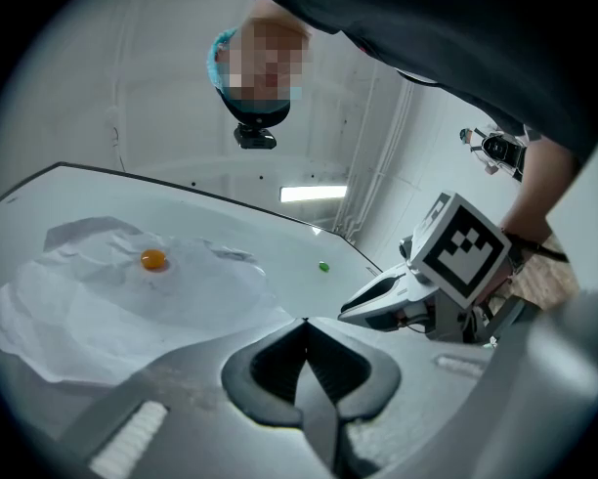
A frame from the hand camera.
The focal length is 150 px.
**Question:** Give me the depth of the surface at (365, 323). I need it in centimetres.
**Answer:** 14.2 cm

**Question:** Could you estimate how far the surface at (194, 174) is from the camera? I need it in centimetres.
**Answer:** 181.1 cm

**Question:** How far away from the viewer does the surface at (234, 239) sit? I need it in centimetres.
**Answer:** 27.3 cm

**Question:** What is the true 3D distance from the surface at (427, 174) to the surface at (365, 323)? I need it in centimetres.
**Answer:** 337.1 cm

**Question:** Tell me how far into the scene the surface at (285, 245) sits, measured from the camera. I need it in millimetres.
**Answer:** 368 mm

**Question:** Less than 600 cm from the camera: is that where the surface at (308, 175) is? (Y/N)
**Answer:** Y

